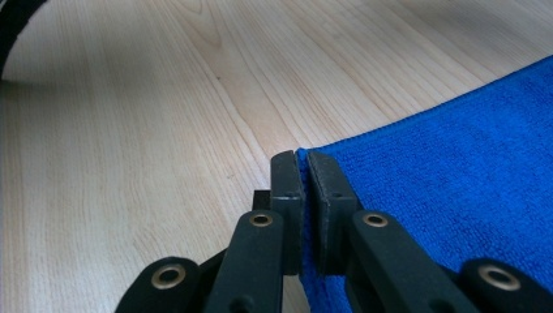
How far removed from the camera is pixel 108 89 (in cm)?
16.4

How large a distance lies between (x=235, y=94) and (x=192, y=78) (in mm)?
29

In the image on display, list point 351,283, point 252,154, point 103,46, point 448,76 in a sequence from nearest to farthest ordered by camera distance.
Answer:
point 351,283, point 252,154, point 448,76, point 103,46

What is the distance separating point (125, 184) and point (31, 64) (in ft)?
0.384

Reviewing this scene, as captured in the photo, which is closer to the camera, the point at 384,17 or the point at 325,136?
the point at 325,136

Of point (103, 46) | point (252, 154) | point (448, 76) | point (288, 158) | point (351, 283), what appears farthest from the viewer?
point (103, 46)

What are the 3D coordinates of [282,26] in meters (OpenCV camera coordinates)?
(0.004, -0.087, 0.190)

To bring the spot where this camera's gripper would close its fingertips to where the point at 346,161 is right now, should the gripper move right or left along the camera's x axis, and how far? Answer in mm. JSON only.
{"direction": "right", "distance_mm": 22}

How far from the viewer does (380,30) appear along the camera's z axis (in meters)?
0.186

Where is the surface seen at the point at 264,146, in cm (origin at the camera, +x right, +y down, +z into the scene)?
(-0.6, -0.5, 14.2)

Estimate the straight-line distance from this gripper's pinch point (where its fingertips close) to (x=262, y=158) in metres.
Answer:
0.031

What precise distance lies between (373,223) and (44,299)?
126 millimetres

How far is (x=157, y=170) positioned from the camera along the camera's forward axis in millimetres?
136

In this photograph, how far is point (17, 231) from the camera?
0.123m

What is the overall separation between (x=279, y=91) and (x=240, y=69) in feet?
0.098

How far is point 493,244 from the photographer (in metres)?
0.095

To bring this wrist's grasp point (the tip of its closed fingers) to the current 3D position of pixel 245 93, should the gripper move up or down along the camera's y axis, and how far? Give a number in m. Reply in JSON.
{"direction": "up", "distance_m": 0.042}

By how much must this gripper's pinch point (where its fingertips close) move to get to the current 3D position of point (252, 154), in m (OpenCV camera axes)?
(-0.020, -0.007, 0.027)

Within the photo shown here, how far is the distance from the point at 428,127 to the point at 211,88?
4.58 inches

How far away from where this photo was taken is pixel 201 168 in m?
0.136

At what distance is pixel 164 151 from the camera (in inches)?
5.58

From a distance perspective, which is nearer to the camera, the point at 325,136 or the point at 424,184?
the point at 424,184

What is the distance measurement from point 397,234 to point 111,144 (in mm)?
140

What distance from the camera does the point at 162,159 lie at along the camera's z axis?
13.9 centimetres

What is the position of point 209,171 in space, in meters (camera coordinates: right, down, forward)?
(-0.032, 0.007, 0.136)

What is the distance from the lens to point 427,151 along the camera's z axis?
125 millimetres
